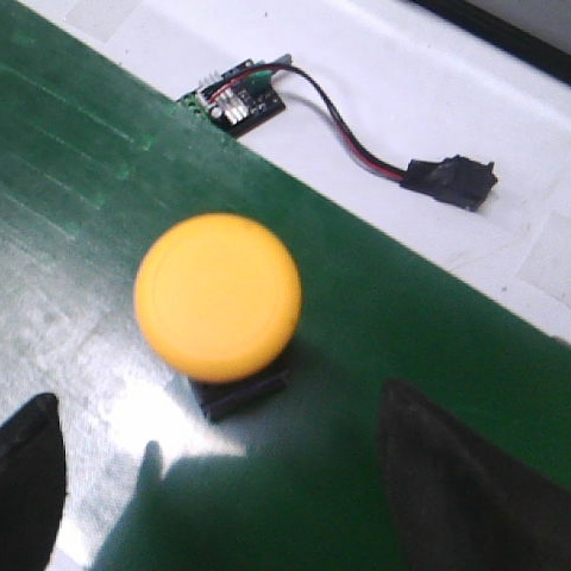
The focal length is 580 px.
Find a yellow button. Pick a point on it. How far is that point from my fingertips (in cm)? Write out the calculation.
Where the fingertips would meet: at (229, 432), depth ≈ 11.7 cm
Yellow button: at (219, 290), depth ≈ 13.9 cm
Forward = object depth - fingertip depth = 13.9 - 11.7 = 2.2 cm
Right of the fingertips ≈ -0.2 cm
Down from the fingertips ≈ -2.7 cm
Straight-line distance = √(forward² + right² + down²) = √(2.2² + (-0.2)² + (-2.7)²) = 3.5 cm
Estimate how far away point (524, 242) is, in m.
0.283
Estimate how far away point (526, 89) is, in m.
0.311
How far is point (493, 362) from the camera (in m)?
0.196
